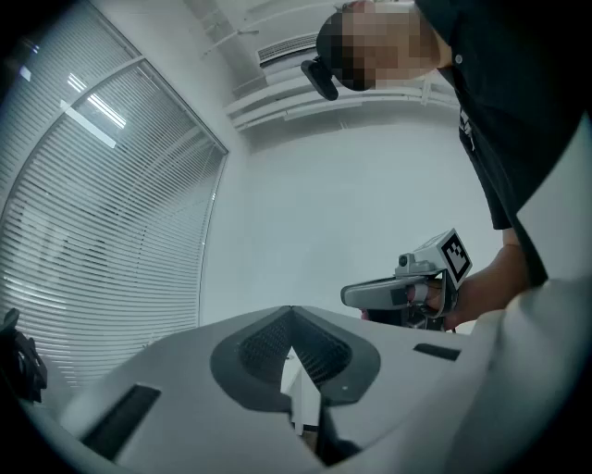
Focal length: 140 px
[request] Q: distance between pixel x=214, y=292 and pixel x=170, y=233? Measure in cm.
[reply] 50.8
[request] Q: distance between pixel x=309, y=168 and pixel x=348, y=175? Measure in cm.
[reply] 36.2
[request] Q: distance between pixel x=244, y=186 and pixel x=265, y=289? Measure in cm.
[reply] 103.9
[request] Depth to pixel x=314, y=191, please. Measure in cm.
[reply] 111.6
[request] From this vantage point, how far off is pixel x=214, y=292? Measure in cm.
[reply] 90.4
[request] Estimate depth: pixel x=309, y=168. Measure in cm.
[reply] 121.1
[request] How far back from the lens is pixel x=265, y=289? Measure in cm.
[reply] 96.3
